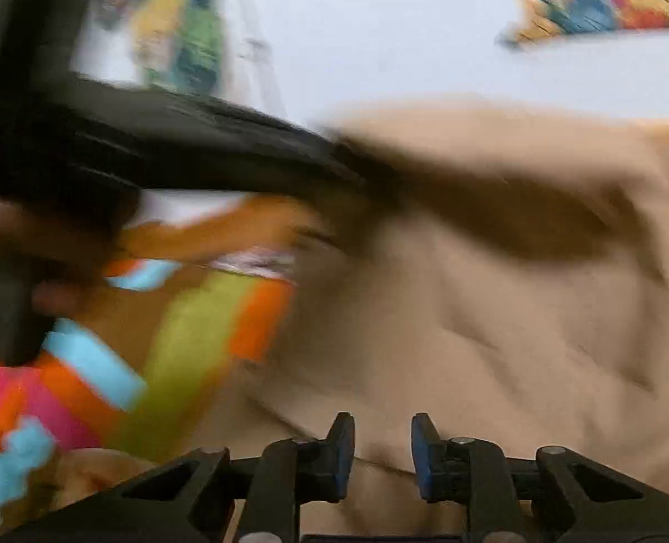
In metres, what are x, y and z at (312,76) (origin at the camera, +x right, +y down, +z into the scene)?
(-0.032, -0.240, 0.472)

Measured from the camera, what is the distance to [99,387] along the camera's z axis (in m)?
0.407

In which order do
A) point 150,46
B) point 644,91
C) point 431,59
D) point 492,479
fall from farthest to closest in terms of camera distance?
1. point 150,46
2. point 431,59
3. point 644,91
4. point 492,479

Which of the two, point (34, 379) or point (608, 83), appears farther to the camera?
point (34, 379)

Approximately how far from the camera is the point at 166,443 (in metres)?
0.358

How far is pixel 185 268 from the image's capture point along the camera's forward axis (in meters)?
0.516

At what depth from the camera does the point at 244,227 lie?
53.6cm

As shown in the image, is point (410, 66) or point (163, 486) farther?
point (410, 66)

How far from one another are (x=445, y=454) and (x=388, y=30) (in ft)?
1.423

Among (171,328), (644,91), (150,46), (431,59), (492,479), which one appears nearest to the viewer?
(492,479)

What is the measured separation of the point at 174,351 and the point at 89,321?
0.488 ft

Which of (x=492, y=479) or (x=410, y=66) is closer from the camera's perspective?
(x=492, y=479)

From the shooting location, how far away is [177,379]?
401 mm

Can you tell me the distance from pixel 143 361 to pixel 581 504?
1.499 feet

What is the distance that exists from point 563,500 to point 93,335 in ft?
1.719

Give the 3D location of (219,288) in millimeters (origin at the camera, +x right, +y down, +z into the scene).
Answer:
(-133, 18, 467)

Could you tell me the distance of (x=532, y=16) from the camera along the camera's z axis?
12.05 inches

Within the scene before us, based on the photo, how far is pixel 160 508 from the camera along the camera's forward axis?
0.196ft

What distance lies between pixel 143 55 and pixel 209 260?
429 mm

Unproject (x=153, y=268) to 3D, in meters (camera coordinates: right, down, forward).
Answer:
(-0.248, -0.010, 0.533)

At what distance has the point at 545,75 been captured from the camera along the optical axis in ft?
1.064

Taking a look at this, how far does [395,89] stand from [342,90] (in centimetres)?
6.7

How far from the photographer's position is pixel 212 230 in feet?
1.892
